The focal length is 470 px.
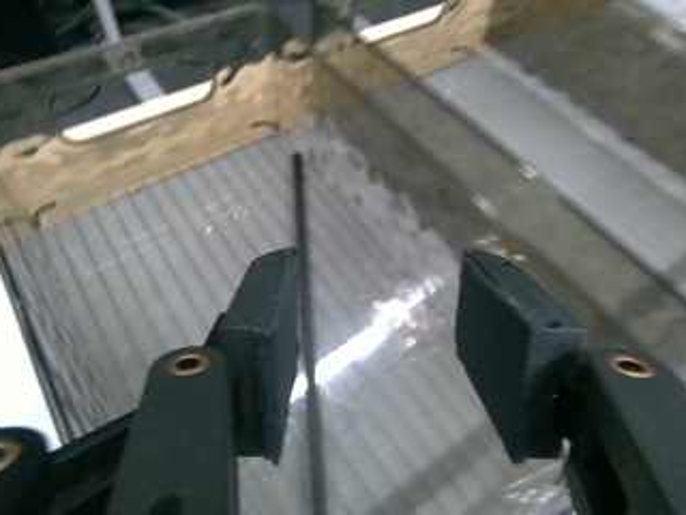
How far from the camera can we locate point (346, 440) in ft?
0.642

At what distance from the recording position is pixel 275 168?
27.8 centimetres

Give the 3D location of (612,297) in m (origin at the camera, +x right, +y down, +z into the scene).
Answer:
(0.104, 0.015, 0.179)

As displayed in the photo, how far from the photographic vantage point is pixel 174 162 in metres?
0.270

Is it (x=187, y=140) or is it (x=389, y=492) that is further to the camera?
(x=187, y=140)

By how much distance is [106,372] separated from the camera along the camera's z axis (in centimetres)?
20.5

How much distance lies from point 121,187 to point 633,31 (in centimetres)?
30.9

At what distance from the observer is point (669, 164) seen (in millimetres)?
291

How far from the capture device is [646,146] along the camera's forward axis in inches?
11.69

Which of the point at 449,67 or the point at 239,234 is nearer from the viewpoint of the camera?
the point at 239,234

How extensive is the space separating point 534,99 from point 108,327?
31.3cm

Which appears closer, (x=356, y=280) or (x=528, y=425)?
(x=528, y=425)

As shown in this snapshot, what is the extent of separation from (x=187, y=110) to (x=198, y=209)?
2.21 inches

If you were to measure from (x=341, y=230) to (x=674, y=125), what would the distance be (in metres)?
0.210

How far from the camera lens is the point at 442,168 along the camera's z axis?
7.29 inches

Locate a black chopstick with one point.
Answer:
(303, 290)

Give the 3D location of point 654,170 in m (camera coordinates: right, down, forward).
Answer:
(0.200, -0.056, 0.297)

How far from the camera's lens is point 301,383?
0.208 m
